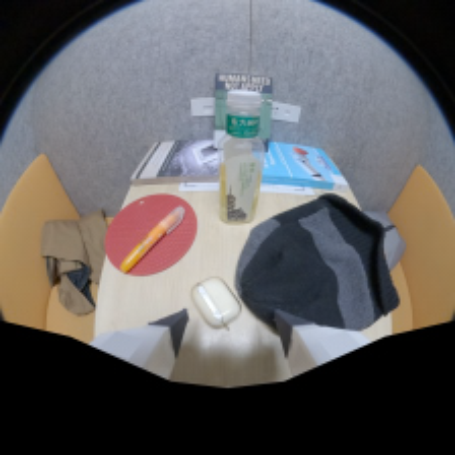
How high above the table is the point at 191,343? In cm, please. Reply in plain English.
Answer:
Its height is 0.0 cm.
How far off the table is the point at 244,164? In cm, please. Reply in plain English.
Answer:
It's 11.2 cm up.
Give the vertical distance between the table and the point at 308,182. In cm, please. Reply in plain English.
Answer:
It's 1.5 cm up.
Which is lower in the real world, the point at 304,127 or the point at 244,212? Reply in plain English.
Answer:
The point at 244,212 is lower.
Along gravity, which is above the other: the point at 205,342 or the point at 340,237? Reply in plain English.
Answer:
The point at 340,237 is higher.
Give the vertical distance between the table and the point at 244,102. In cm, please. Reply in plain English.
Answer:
It's 18.9 cm up.
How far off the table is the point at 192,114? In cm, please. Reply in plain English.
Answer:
Its height is 10.5 cm.
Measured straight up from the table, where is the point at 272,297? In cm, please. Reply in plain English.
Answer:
It's 3.7 cm up.
